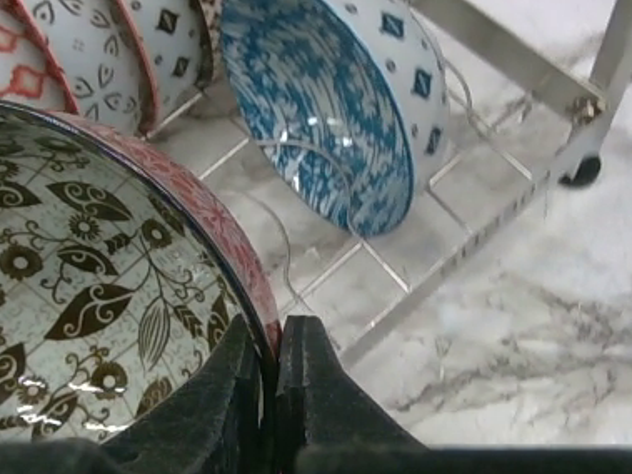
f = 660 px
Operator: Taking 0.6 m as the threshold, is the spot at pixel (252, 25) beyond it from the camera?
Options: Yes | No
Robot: No
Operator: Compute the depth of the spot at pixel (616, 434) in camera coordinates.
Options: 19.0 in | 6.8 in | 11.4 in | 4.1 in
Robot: 11.4 in
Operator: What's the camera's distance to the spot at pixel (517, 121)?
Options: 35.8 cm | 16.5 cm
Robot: 35.8 cm
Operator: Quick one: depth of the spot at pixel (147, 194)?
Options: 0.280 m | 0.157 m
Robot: 0.157 m
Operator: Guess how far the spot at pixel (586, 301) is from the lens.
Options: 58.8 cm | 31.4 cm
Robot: 31.4 cm
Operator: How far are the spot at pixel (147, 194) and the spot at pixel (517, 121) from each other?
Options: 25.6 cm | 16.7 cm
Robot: 25.6 cm
